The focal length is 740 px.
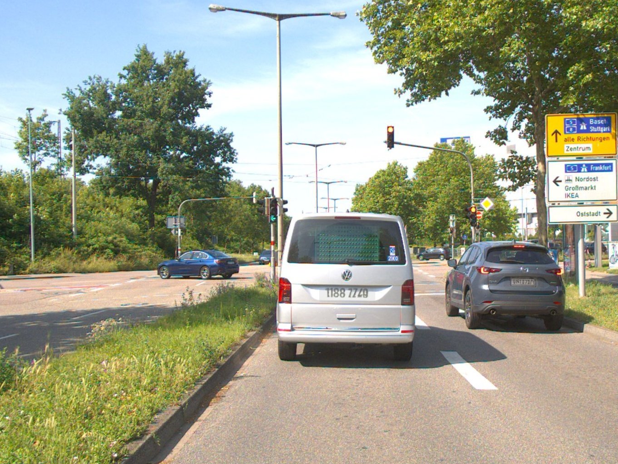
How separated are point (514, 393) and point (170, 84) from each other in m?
72.4

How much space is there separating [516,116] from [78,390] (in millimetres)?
21426

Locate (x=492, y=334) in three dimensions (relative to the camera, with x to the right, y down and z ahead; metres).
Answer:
(3.24, 1.73, 12.81)

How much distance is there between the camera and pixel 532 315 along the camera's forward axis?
13.9 meters

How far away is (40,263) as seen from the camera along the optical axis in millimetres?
50031

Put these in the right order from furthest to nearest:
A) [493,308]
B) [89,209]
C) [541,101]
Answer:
[89,209] → [541,101] → [493,308]

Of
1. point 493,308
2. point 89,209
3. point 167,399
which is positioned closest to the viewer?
point 167,399

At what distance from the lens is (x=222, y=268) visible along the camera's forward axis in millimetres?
37217

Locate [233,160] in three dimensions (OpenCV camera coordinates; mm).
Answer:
(-8131, -7329, 80512)

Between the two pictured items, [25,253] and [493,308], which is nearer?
[493,308]

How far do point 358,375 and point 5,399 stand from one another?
13.0 feet

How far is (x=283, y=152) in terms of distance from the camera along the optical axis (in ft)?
94.9

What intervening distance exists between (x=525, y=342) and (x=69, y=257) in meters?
43.8

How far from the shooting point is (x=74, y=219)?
55079 millimetres

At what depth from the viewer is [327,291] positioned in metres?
9.18

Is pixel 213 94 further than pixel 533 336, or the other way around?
pixel 213 94

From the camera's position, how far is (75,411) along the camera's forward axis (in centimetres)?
560

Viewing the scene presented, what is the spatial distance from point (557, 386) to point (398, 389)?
6.06 feet

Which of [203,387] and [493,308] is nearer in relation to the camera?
[203,387]

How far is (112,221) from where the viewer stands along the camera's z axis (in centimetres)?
6949

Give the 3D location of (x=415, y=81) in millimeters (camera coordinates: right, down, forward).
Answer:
(3304, -4438, 22687)

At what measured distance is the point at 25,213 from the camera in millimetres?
52337

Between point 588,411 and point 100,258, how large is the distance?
50.5m
